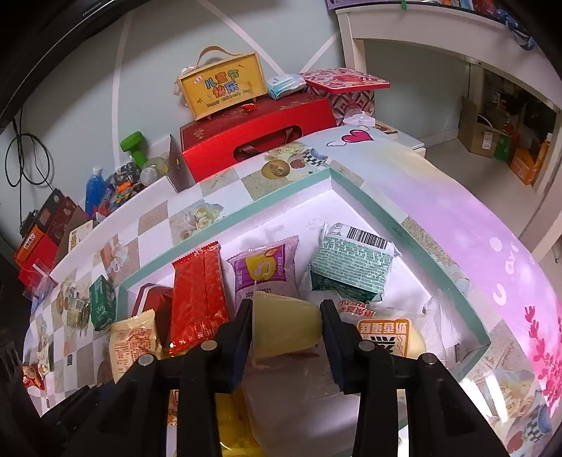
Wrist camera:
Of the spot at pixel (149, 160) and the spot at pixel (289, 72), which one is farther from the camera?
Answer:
the spot at pixel (289, 72)
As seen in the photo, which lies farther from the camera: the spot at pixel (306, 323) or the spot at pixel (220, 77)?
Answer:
the spot at pixel (220, 77)
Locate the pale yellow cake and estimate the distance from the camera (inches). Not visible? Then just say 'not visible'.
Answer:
(285, 323), 4.0 inches
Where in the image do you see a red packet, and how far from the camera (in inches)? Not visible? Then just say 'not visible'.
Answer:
(200, 295), 7.0 inches
